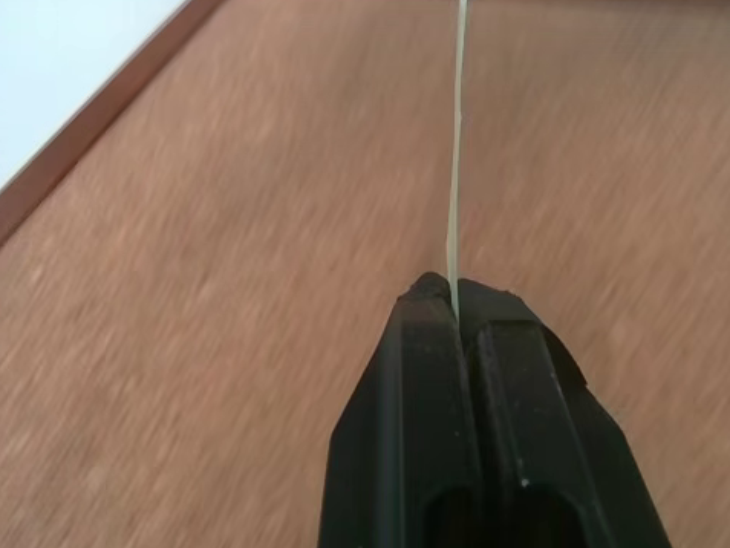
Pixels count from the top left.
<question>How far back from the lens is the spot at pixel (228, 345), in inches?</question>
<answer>The camera is 6.4 in from the spot at pixel (228, 345).</answer>
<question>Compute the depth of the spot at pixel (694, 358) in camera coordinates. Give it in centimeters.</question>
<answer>Roughly 13.3 cm.</answer>
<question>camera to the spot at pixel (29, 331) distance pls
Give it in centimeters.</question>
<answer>The camera is 17.8 cm from the spot at pixel (29, 331).</answer>
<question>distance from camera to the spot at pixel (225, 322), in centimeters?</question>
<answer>It's roughly 16.6 cm from the lens.</answer>
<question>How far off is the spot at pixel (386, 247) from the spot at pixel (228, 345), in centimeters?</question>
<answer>I get 5.0 cm.</answer>
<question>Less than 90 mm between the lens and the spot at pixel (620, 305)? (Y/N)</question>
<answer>N</answer>
